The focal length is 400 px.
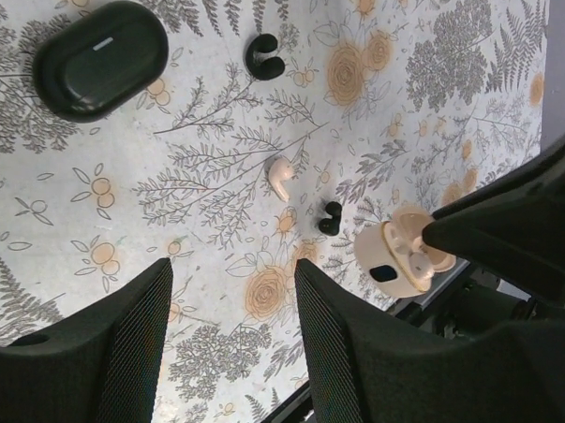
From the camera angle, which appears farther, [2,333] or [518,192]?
[518,192]

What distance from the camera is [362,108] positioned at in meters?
0.326

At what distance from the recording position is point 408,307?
45.3 cm

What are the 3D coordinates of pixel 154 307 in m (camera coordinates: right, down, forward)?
(-0.035, 0.026, 0.106)

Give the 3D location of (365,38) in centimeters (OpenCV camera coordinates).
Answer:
(6.2, -13.1, 31.3)

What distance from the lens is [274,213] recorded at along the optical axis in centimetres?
28.6

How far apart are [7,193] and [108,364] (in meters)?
0.147

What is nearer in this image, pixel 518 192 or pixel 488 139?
pixel 518 192

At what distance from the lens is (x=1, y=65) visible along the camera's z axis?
162 mm

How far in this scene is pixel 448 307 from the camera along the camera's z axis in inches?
19.08

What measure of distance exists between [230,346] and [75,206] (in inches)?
5.96

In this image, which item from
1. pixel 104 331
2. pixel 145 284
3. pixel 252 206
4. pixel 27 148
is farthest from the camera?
pixel 252 206

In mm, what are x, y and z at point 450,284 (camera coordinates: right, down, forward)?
(194, 86, 491)

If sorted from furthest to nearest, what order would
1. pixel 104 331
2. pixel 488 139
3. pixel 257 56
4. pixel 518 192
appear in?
pixel 488 139
pixel 257 56
pixel 518 192
pixel 104 331

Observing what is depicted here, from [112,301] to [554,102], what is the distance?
2.269 ft

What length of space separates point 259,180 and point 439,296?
0.309 m

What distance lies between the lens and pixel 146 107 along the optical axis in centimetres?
20.9

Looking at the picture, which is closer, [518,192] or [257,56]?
[518,192]

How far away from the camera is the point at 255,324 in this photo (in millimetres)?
298

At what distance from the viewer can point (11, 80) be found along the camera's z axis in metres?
0.166

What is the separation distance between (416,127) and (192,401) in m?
0.299

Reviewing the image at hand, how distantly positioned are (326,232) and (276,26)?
0.497 feet

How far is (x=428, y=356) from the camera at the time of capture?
0.048 m
